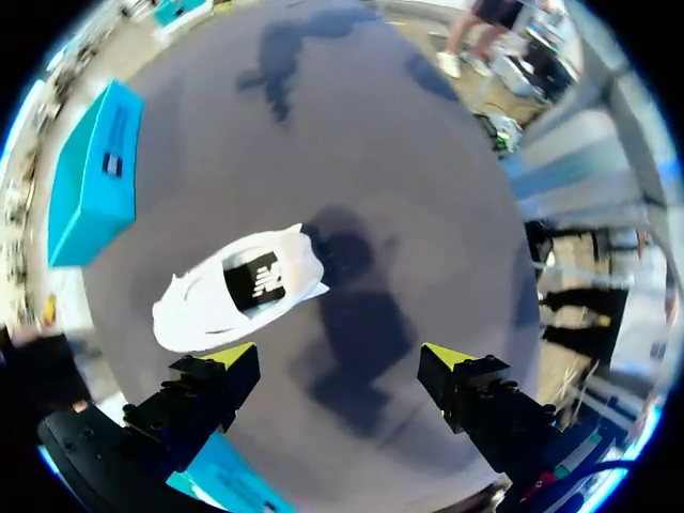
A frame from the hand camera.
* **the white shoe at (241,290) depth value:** 25 cm
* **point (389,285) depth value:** 29 cm
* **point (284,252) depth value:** 19 cm
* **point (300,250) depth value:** 19 cm
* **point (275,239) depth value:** 20 cm
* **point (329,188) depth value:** 29 cm
